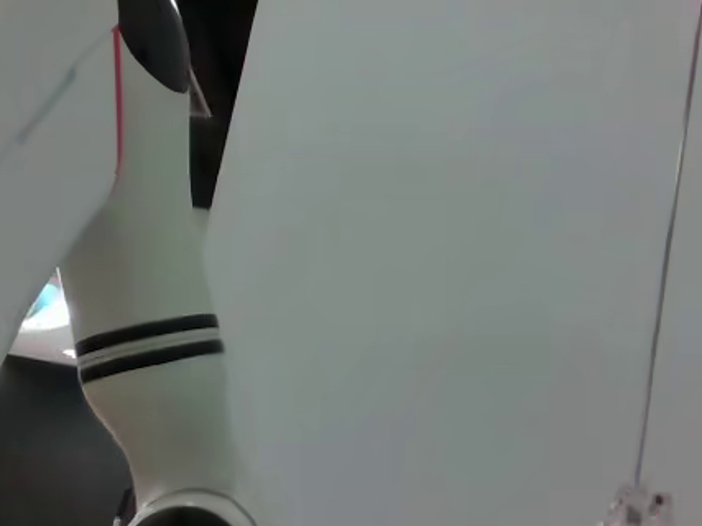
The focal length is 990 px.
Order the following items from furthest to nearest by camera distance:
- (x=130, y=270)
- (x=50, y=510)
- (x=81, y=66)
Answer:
1. (x=50, y=510)
2. (x=130, y=270)
3. (x=81, y=66)

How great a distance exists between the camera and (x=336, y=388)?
0.663 m

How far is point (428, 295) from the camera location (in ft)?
2.223

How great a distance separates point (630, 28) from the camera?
72.5 cm

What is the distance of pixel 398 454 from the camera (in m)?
0.648

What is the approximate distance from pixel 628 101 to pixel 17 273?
52.2 centimetres

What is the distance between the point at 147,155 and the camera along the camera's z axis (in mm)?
419

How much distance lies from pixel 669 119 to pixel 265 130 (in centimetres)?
28.4

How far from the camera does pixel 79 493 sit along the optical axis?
2851 millimetres

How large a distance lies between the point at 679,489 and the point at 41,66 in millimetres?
500

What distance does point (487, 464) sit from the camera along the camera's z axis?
64.3 centimetres

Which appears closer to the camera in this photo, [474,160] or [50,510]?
[474,160]

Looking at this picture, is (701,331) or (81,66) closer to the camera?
(81,66)

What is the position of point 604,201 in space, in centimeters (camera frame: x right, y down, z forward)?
(17.4, -4.2, 68.9)

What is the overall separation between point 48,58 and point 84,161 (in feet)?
0.167

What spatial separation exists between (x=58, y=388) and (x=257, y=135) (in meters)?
2.411

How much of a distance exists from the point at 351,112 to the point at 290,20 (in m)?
0.086

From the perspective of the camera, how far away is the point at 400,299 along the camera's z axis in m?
0.678

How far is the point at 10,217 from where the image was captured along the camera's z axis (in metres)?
0.282

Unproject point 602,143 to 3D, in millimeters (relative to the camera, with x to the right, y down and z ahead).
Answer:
(175, -83, 702)

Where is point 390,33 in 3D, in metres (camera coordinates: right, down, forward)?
(0.029, -0.167, 0.736)

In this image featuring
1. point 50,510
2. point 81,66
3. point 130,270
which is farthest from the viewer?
point 50,510

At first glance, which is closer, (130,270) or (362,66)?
(130,270)
